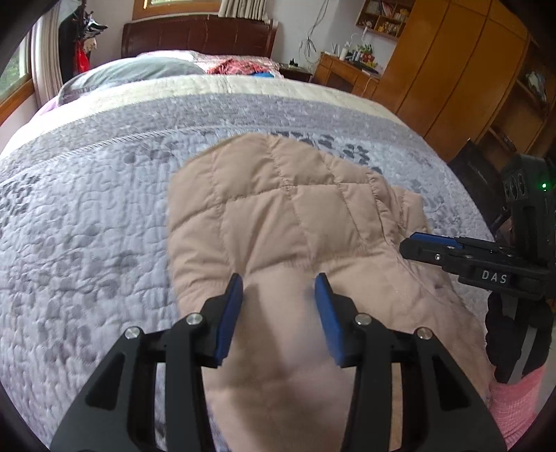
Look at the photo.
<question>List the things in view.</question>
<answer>In view are a shiny tan garment on a grey patterned cover, a black gripper, a black gloved hand with a pink sleeve, a dark headboard, windows, wooden cabinets and shelves.</answer>
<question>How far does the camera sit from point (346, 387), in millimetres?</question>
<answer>89 millimeters</answer>
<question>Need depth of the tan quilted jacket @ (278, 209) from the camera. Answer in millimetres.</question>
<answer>143 millimeters</answer>
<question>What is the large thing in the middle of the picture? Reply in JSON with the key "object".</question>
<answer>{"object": "tan folded garment"}</answer>
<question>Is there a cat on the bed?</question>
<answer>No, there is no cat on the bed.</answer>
